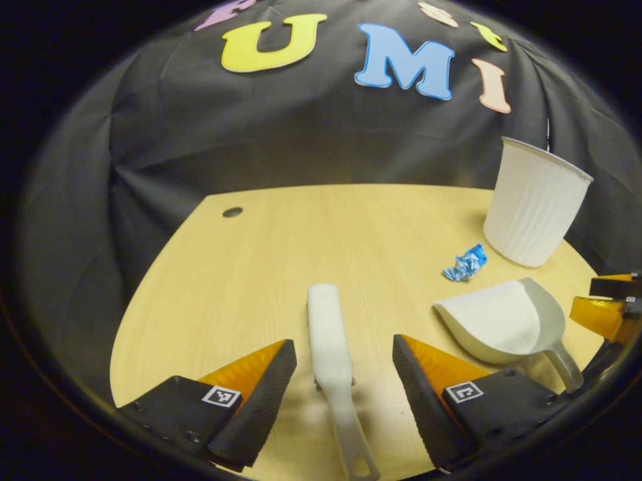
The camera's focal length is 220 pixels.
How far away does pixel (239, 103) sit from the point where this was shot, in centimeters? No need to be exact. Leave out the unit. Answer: 45
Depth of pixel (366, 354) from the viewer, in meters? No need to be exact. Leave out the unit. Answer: 0.21
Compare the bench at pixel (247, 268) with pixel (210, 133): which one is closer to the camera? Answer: bench at pixel (247, 268)
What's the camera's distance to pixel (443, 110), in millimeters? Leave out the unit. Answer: 473
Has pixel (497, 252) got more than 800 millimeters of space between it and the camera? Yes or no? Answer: No.
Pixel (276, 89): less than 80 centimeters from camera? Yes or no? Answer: Yes.
